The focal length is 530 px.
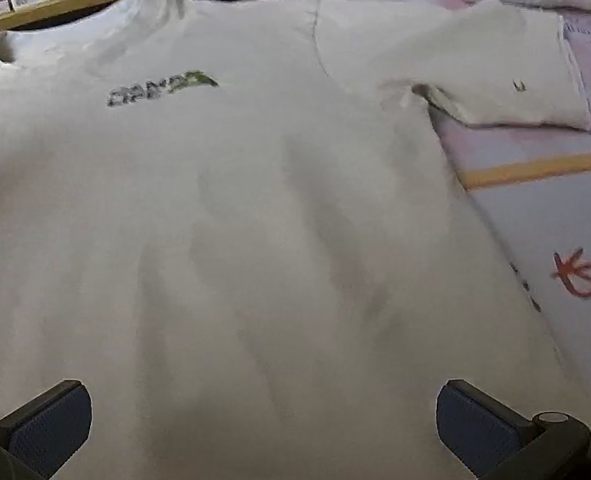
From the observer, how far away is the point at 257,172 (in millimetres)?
268

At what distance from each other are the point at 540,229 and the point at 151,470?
0.186 metres

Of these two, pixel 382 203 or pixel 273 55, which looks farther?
pixel 273 55

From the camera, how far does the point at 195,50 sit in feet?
1.312

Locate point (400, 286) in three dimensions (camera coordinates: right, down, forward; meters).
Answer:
(0.040, 0.017, 0.202)

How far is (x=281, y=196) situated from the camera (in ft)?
0.821

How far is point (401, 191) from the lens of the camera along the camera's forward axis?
241 millimetres

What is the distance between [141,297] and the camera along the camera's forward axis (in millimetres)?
213

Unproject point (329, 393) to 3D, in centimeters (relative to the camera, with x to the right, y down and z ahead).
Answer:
(1.1, 5.0, 17.2)

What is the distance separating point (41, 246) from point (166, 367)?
107 millimetres

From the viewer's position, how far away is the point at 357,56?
363mm

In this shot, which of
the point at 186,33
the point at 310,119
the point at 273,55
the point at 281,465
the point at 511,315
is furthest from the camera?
the point at 186,33

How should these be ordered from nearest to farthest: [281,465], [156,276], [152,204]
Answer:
1. [281,465]
2. [156,276]
3. [152,204]

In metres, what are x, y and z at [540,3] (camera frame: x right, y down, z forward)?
(0.218, -0.208, 0.409)

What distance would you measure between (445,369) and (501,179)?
0.120 meters

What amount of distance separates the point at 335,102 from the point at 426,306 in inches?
6.26

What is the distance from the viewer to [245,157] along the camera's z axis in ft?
0.916

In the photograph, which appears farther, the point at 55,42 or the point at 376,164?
the point at 55,42

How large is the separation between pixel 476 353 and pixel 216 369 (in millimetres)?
91

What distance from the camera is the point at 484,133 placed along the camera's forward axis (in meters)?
0.283

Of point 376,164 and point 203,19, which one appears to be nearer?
point 376,164

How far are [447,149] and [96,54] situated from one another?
307 mm

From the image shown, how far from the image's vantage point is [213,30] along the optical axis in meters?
0.428
